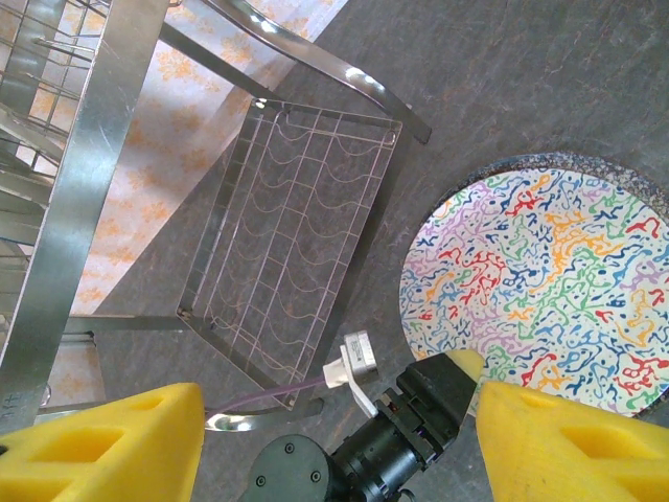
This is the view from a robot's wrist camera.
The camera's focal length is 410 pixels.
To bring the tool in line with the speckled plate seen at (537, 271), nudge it right.
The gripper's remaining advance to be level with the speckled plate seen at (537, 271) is two hundred eighty-two millimetres.
